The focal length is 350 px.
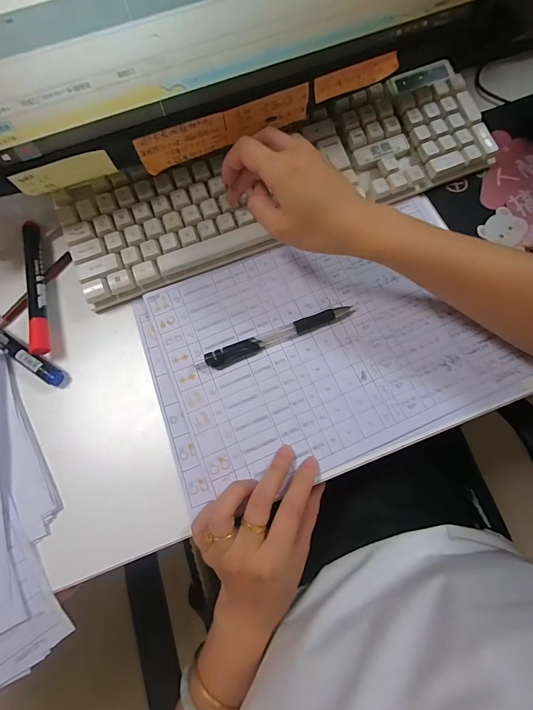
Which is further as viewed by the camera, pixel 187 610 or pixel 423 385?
pixel 187 610

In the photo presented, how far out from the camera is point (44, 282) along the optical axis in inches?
13.51

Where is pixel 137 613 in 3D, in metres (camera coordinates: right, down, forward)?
(-0.141, 0.283, 0.402)

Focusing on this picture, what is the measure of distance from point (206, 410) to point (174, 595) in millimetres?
252

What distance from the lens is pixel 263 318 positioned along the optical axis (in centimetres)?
32.8

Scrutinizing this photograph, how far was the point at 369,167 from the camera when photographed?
0.343 metres

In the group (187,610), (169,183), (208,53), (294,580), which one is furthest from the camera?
(187,610)

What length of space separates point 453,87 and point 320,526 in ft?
1.489

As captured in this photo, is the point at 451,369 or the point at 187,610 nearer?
the point at 451,369

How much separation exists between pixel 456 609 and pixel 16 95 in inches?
17.08

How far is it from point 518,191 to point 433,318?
6.81 inches

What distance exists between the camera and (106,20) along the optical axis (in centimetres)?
21.3

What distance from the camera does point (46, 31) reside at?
0.208 meters

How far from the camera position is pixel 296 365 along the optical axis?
0.313 meters

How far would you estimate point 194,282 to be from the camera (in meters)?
0.342

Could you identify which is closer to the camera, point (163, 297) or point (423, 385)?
point (423, 385)

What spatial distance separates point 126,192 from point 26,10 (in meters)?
0.139

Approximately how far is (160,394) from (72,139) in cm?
21.5

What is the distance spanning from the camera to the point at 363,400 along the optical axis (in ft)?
0.983

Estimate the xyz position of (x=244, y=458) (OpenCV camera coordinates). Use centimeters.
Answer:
(-1.8, 8.5, 29.4)

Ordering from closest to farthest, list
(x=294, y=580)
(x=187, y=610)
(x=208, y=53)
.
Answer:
(x=208, y=53)
(x=294, y=580)
(x=187, y=610)

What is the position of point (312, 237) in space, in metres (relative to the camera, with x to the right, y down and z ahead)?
(0.036, -0.093, 0.270)

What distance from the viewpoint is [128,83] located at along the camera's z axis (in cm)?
24.6
